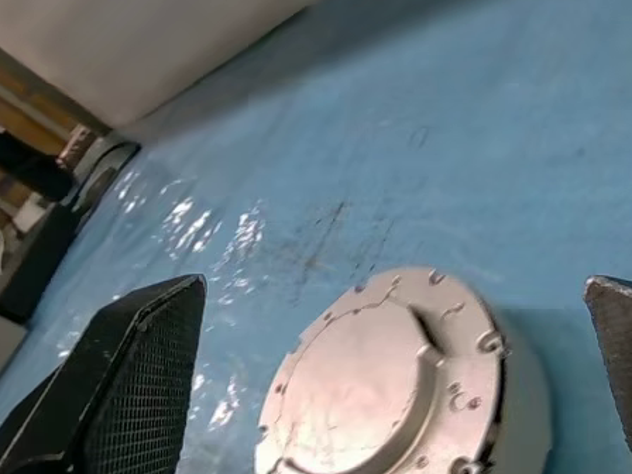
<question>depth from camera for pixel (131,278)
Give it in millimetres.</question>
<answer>557 mm</answer>
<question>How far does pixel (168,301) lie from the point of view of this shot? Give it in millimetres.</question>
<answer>86 mm</answer>
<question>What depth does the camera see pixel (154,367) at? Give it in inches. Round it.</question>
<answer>3 in</answer>
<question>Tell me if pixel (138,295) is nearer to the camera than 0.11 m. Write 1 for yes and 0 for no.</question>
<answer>1</answer>
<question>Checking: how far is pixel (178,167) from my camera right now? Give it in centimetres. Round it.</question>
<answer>66 cm</answer>
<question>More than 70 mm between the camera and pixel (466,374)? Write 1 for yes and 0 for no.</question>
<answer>1</answer>
